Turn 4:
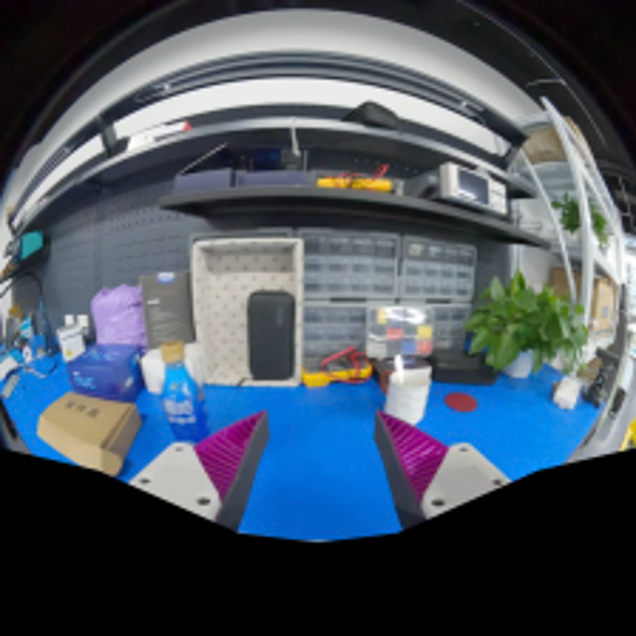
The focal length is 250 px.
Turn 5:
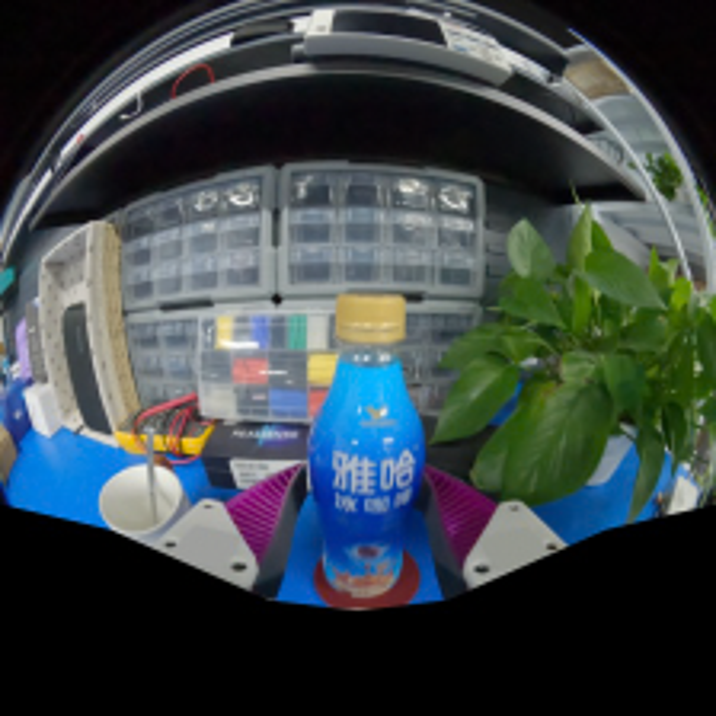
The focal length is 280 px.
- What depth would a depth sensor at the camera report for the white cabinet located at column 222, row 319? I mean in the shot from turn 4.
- 61.6 centimeters
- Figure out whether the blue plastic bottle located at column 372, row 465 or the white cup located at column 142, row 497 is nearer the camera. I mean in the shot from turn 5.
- the blue plastic bottle
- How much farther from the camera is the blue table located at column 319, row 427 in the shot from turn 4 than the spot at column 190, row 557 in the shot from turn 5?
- 39.2 centimeters
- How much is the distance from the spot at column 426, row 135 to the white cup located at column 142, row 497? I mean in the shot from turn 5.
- 53.8 centimeters
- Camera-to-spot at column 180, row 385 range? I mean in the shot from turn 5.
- 36.7 centimeters
